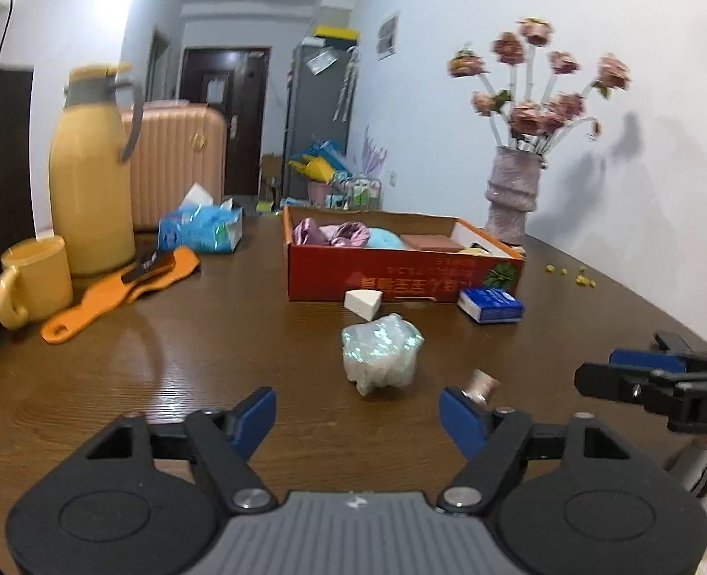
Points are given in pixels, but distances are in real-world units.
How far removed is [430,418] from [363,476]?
8.0 cm

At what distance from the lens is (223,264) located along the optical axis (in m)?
0.51

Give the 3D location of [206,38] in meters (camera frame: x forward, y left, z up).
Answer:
(3.591, 1.907, 3.264)

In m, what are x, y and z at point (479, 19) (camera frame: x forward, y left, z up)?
(1.135, -0.519, 1.134)

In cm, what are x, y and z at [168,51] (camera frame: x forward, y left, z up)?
(306.3, 210.7, 270.8)

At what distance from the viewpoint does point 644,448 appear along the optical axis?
0.23m

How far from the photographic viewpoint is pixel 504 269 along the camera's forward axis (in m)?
0.47

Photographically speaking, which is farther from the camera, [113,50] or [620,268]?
[113,50]

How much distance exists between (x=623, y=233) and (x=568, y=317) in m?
0.43

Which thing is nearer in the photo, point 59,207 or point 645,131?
point 59,207

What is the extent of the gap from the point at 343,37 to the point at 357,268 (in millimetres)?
3225

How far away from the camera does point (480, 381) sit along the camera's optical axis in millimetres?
292

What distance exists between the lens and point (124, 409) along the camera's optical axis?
0.749 ft

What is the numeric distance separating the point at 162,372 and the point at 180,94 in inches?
192.97

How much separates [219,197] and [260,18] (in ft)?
15.06

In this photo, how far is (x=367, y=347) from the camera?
0.908ft

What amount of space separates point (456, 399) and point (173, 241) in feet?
1.74

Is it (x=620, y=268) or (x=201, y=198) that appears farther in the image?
(x=620, y=268)

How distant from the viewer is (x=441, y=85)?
1514mm

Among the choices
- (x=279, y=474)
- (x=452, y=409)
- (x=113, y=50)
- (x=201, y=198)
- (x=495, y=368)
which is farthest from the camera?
(x=113, y=50)

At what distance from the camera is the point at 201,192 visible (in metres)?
0.55

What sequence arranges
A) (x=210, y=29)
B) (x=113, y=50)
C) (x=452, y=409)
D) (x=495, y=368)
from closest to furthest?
(x=452, y=409) < (x=495, y=368) < (x=113, y=50) < (x=210, y=29)

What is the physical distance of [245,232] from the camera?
0.66m
